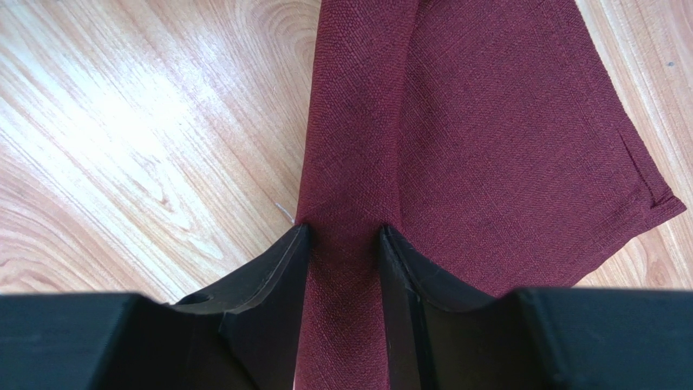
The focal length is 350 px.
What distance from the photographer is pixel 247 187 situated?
0.509 feet

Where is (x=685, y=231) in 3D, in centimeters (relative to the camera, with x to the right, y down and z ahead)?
(19.6, 2.1, 19.7)

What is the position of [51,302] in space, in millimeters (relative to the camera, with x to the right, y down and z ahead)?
(-29, 11, 34)

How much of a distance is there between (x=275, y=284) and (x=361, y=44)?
0.096 metres

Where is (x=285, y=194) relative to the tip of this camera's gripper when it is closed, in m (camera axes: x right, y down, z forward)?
(-0.025, -0.017, 0.009)

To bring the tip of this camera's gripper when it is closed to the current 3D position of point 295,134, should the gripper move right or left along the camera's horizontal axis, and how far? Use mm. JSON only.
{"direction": "left", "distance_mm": 20}

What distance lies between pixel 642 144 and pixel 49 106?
0.896ft

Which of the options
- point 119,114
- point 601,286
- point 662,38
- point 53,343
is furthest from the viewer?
point 601,286

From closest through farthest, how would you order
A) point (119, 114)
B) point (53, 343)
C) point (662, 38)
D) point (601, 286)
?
point (53, 343), point (119, 114), point (662, 38), point (601, 286)

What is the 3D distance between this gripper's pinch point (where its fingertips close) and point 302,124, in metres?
0.050

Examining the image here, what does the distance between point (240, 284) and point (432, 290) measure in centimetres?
4.6

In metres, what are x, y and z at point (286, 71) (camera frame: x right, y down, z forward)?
(-0.023, -0.051, 0.146)

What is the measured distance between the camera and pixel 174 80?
14.0 centimetres

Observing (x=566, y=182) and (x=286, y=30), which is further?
(x=566, y=182)

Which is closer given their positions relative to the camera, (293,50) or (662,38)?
(293,50)

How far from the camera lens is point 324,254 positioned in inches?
5.69

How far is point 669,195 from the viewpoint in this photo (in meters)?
0.188

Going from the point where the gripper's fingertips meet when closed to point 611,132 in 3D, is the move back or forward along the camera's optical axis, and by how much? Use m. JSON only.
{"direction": "forward", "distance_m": 0.024}

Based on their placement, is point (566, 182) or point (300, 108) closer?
point (300, 108)

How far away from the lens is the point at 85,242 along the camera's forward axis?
0.151 m

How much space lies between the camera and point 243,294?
78 mm

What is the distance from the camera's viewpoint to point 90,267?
153mm

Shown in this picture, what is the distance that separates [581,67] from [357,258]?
13.8 centimetres

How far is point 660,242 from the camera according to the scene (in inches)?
7.74

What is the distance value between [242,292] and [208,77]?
0.098m

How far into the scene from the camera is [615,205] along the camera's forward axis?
0.184 meters

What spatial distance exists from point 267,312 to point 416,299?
33mm
